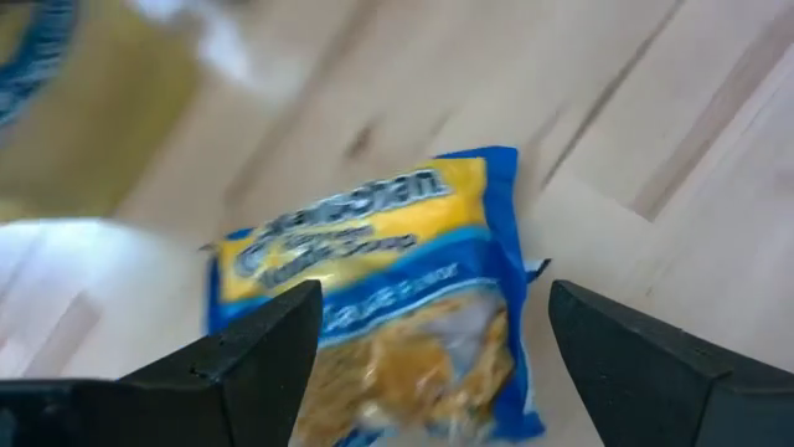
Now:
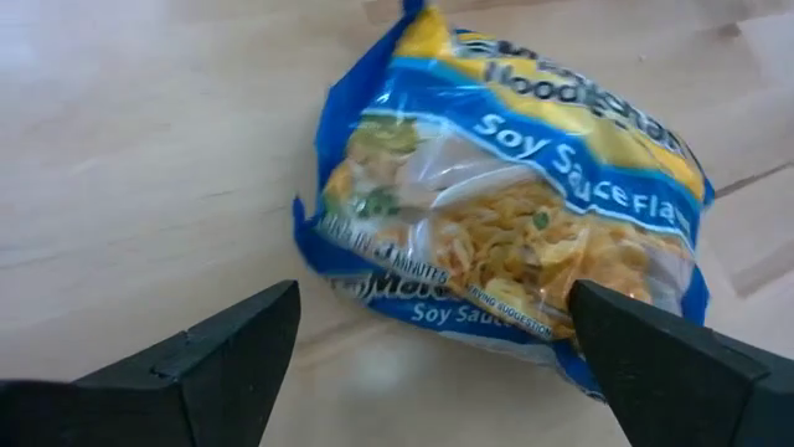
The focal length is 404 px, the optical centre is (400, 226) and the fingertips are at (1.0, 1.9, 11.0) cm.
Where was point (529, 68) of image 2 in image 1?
[280, 257]
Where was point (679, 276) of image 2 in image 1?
[456, 327]
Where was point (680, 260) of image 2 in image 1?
[452, 314]
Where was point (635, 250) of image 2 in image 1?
[412, 334]
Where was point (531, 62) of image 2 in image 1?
[281, 247]
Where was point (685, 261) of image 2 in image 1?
[463, 307]
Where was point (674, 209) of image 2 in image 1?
[430, 272]
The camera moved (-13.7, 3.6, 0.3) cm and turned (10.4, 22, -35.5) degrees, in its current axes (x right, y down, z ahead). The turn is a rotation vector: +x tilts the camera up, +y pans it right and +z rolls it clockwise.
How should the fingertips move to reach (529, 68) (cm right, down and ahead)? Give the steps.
Same point in image 1: (280, 257)
Lens distortion: small
Corrected for the turn = (280, 257) rotated by (-10.4, -22, 35.5) degrees = (66, 194)
Shift in x = 66 - 529 = -463 px
Pixels from centre = 66 - 400 = -334 px
Depth = (focal length * move right - pixels from centre * move ahead) / shift = (404 * (-13.7) - (-334) * 0.3) / (-463) = (-5534.8 - (-100.2)) / (-463) = -5434.6 / (-463) = 11.7 cm
Right of the camera = (x - centre x) * depth / focal length = (529 - 400) * 11.7 / 404 = 3.7 cm
Down from the camera = (y - centre y) * depth / focal length = (68 - 226) * 11.7 / 404 = -4.6 cm
Offset = (right, down, depth) - fingertips = (3.7, -4.6, 11.7) - (1.0, 1.9, 11.0) = (2.7, -6.5, 0.7) cm
Between the fingers? no
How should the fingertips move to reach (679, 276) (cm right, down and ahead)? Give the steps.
Same point in image 1: (456, 327)
Lens distortion: small
Corrected for the turn = (456, 327) rotated by (-10.4, -22, 35.5) degrees = (203, 379)
Shift in x = 203 - 679 = -476 px
Pixels from centre = 203 - 400 = -197 px
Depth = (focal length * move right - pixels from centre * move ahead) / shift = (404 * (-13.7) - (-197) * 0.3) / (-476) = (-5534.8 - (-59.1)) / (-476) = -5475.7 / (-476) = 11.5 cm
Right of the camera = (x - centre x) * depth / focal length = (679 - 400) * 11.5 / 404 = 7.9 cm
Down from the camera = (y - centre y) * depth / focal length = (276 - 226) * 11.5 / 404 = 1.4 cm
Offset = (right, down, depth) - fingertips = (7.9, 1.4, 11.5) - (1.0, 1.9, 11.0) = (6.9, -0.5, 0.5) cm
Between the fingers? no
